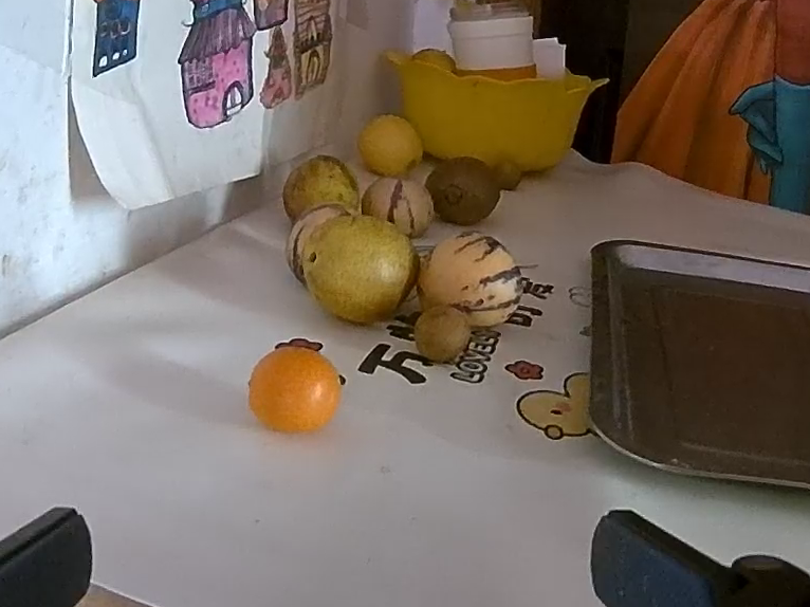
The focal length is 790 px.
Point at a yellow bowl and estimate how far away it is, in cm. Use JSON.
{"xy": [525, 125], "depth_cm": 68.9}
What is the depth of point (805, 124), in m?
0.910
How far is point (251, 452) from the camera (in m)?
0.291
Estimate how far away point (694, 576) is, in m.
0.100
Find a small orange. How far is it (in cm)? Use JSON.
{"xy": [295, 383], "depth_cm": 29.4}
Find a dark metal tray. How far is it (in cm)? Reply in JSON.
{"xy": [731, 368], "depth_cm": 38.6}
